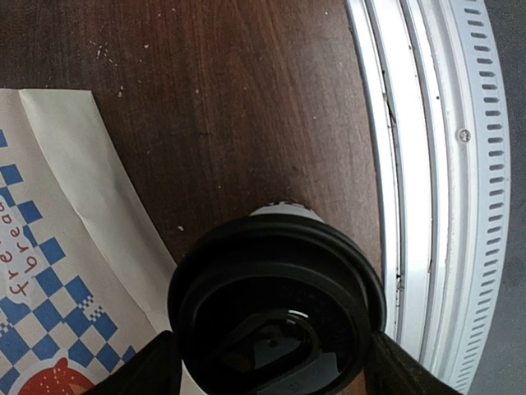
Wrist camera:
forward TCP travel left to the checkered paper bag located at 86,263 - 3.7 cm.
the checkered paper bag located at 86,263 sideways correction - Left: 10.0 cm.
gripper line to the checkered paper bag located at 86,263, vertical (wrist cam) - Up: 0.7 cm.
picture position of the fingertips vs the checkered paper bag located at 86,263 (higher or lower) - Lower.
